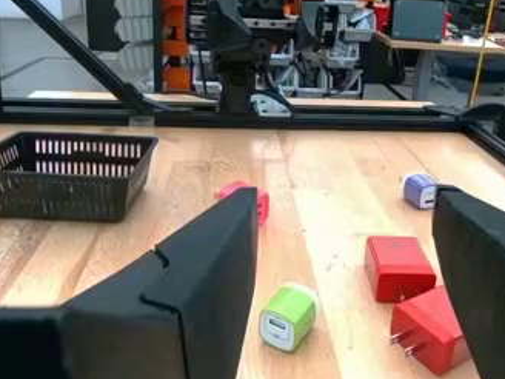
Prompt: State the distance between the gripper fingertips and the green block.
[1] 6.0 inches
[2] 9.5 inches
[3] 15.3 inches
Response: [2]

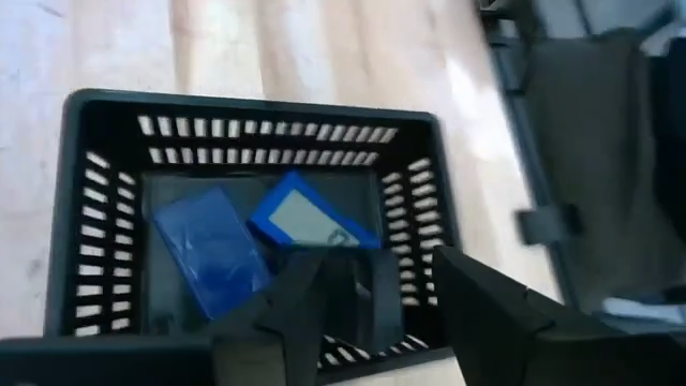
Prompt: State the distance between the gripper fingertips and the blue rectangle at (208,239).
[1] 3.5 inches
[2] 6.8 inches
Response: [1]

